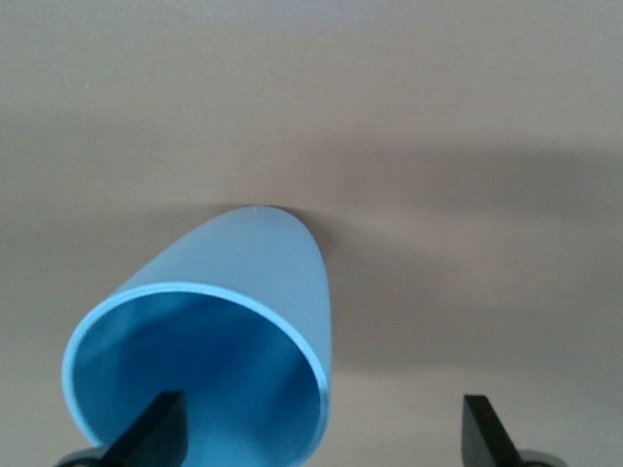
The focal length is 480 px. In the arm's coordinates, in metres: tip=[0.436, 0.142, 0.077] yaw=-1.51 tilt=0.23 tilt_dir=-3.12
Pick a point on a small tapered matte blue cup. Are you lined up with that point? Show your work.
Small tapered matte blue cup: pixel (222, 322)
Where the gripper would land: (328, 406)
Gap right in the picture ≈ -0.052 m
Gap up in the picture ≈ -0.001 m
Picture right, in the arm's axes = (cos(yaw), sin(yaw)) = (cos(-1.51), sin(-1.51)) = (0.061, -0.998)
Picture up, in the arm's axes = (-sin(yaw), cos(yaw)) = (0.998, 0.061)
Move = gap right * picture right + gap up * picture up = -0.052 * (0.061, -0.998) + (-0.001) * (0.998, 0.061) = (-0.004, 0.052) m
New position = tip + move = (0.436, 0.142) + (-0.004, 0.052) = (0.432, 0.194) m
Length of the move = sqrt((-0.004)^2 + 0.052^2) = 0.052 m
Lined up (within 0.02 m)? 0.052 >= 0.02, so no
